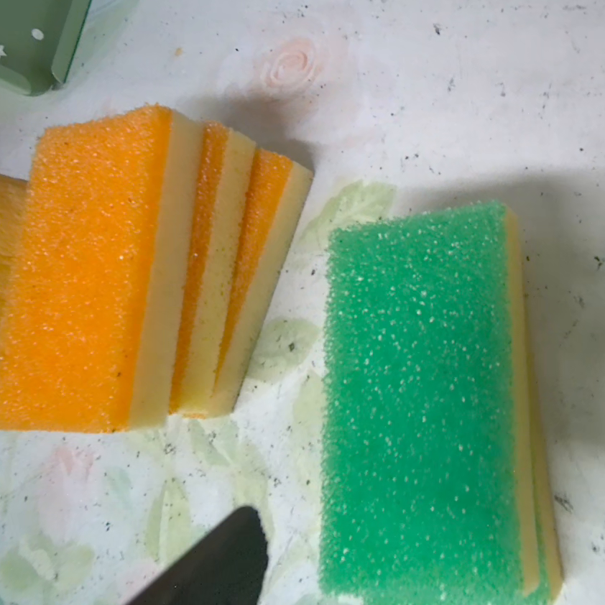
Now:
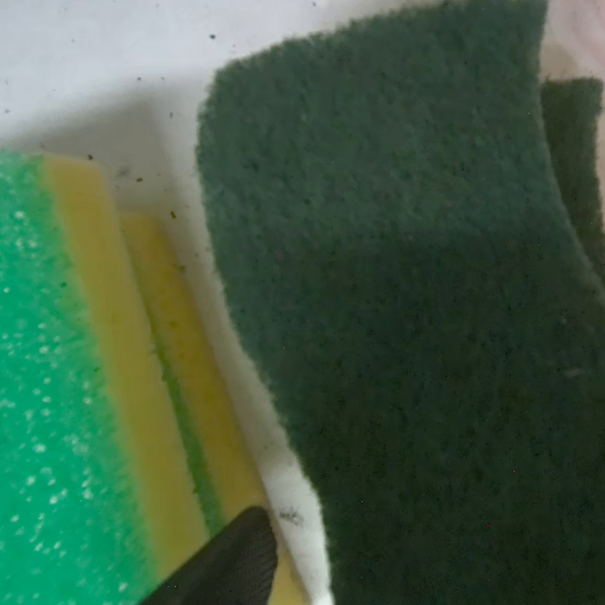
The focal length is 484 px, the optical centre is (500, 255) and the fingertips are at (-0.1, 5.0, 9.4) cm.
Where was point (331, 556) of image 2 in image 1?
out of view
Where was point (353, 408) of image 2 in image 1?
out of view
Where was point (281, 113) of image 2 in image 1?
out of view
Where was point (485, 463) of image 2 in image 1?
out of view
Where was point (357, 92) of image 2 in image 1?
out of view
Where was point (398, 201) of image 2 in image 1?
out of view
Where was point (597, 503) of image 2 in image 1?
out of view
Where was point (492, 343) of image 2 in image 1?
out of view
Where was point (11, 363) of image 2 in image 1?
[468, 324]
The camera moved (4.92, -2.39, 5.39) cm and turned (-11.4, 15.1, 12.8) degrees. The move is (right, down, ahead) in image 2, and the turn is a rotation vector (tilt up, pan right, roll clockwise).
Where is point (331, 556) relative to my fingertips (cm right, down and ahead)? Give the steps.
In image 1: out of view, so can't triangulate
Depth by eye ≈ 9.0 cm
Right of the camera ≈ -3.1 cm
Down from the camera ≈ 5.2 cm
From the fingertips = (right, down, depth) − fingertips = (-3.1, 5.2, 9.0) − (-0.1, 5.0, 9.4) = (-3.0, 0.2, -0.4) cm
Between the fingers? maybe
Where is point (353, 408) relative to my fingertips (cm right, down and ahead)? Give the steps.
In image 1: out of view, so can't triangulate
Depth by eye ≈ 8.7 cm
Right of the camera ≈ -2.6 cm
Down from the camera ≈ 2.6 cm
From the fingertips = (right, down, depth) − fingertips = (-2.6, 2.6, 8.7) − (-0.1, 5.0, 9.4) = (-2.5, -2.4, -0.7) cm
Between the fingers? no
